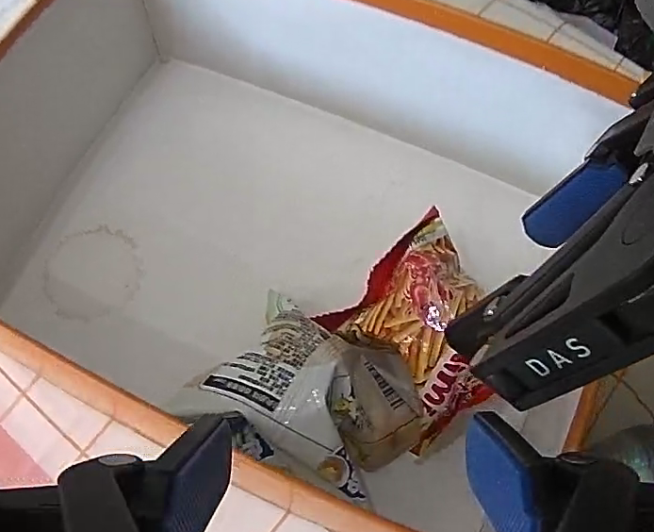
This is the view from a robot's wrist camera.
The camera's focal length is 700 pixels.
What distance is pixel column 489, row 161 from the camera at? roughly 35.5 centimetres
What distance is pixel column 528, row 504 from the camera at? roughly 10.4 centimetres
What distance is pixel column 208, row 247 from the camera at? roughly 34.3 centimetres
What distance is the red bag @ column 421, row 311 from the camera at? roughly 27.9 centimetres
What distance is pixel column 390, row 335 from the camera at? roughly 28.2 centimetres
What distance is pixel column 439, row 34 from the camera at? roughly 31.6 centimetres
